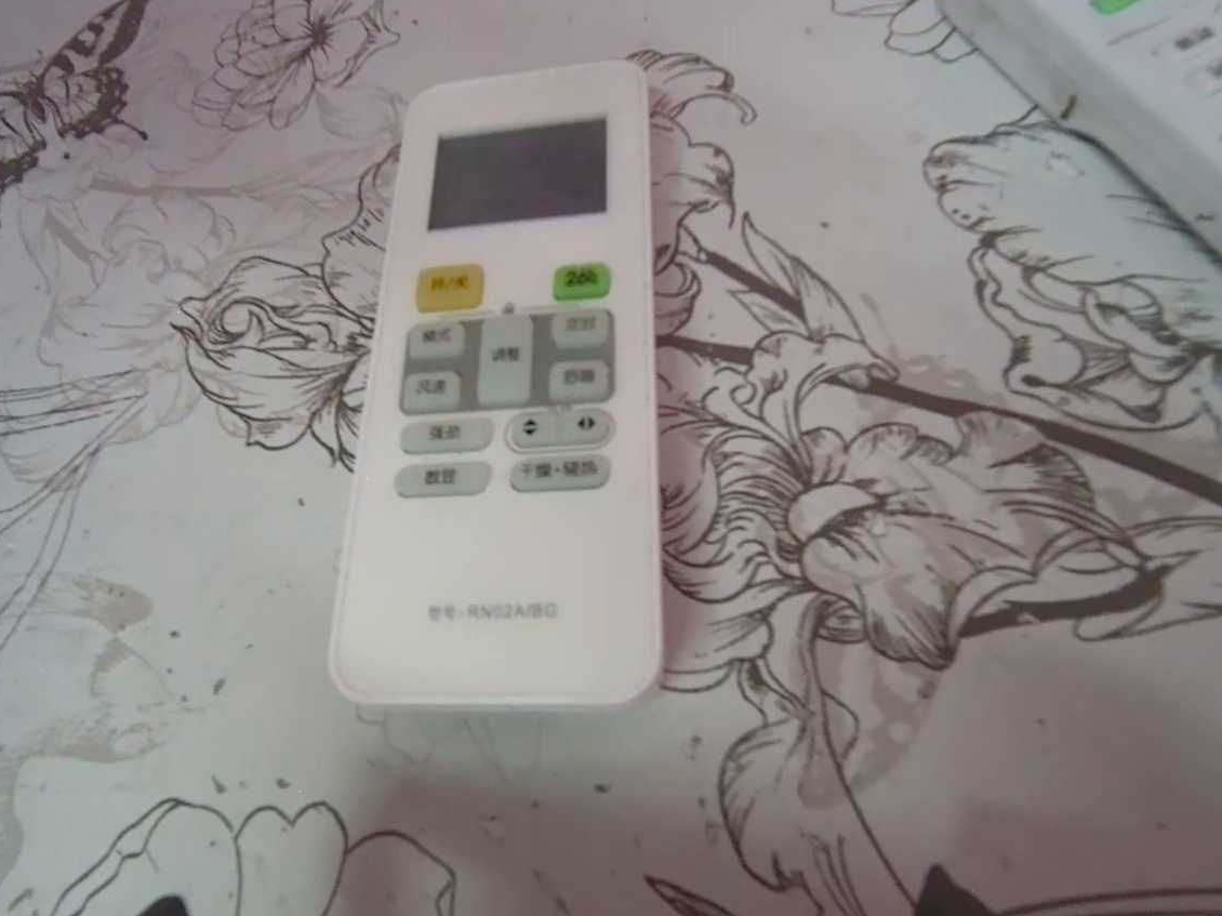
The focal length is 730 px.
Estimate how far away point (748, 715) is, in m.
0.12
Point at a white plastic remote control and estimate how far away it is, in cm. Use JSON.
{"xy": [499, 587], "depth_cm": 12.0}
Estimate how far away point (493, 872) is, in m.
0.12
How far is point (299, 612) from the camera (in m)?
0.14
